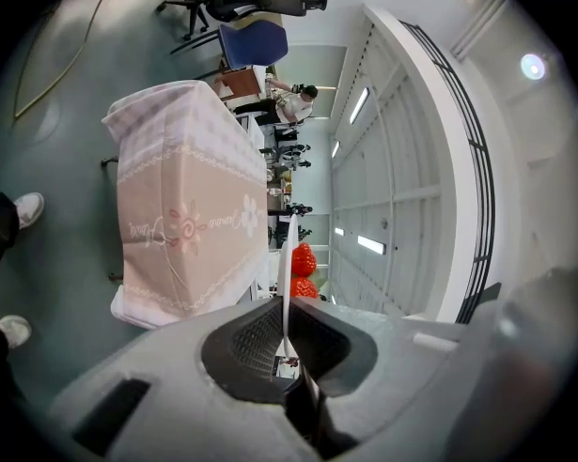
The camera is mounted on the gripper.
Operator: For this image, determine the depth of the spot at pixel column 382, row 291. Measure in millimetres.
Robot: About 2569 mm.
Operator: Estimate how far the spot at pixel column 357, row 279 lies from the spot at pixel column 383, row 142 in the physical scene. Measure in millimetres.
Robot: It comes to 3552 mm.
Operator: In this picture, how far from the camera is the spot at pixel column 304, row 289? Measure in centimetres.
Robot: I'd estimate 13.3 cm.
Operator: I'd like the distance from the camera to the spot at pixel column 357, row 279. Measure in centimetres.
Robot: It's about 381.0 cm away.
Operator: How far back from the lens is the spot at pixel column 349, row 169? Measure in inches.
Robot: I'd estimate 169.9 in.
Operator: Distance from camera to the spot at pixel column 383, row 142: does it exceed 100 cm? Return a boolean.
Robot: True
